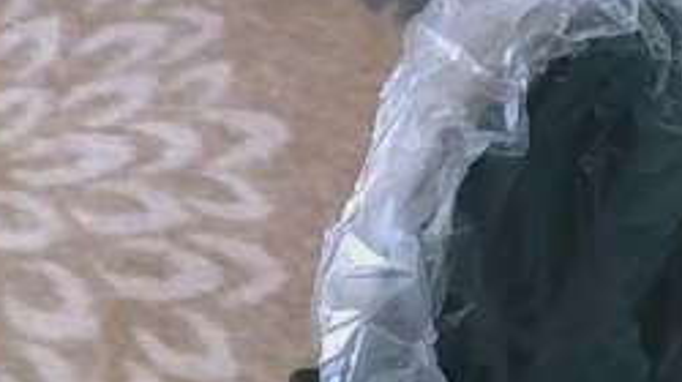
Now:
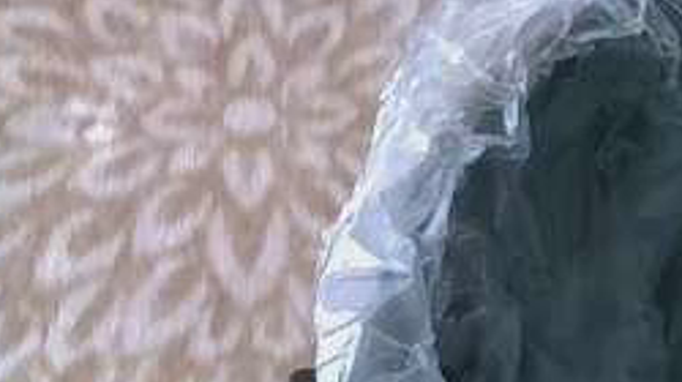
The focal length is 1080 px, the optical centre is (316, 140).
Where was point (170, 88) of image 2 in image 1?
out of view
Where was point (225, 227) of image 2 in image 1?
out of view
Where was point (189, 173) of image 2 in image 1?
out of view
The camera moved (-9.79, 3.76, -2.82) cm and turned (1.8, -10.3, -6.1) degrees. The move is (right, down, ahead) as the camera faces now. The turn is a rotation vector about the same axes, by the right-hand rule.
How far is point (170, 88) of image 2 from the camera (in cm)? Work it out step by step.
In image 1: out of view, so can't triangulate
Estimated depth ≈ 65.9 cm
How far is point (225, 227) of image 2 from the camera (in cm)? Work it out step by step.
In image 1: out of view, so can't triangulate
Estimated depth ≈ 58.9 cm
